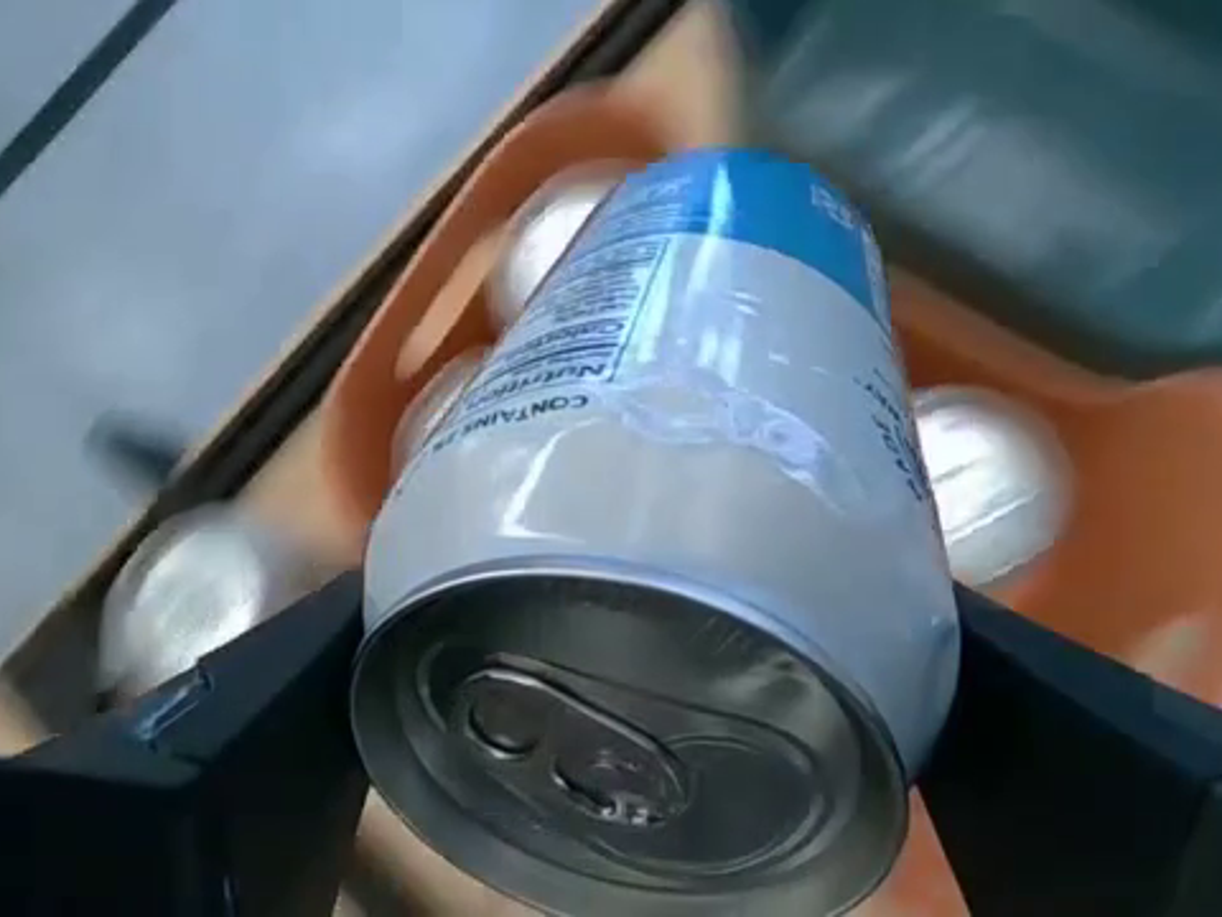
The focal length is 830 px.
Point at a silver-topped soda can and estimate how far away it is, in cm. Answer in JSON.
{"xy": [653, 696], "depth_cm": 7.4}
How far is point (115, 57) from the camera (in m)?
1.570
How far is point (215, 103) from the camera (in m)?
1.513
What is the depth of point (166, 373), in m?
1.415
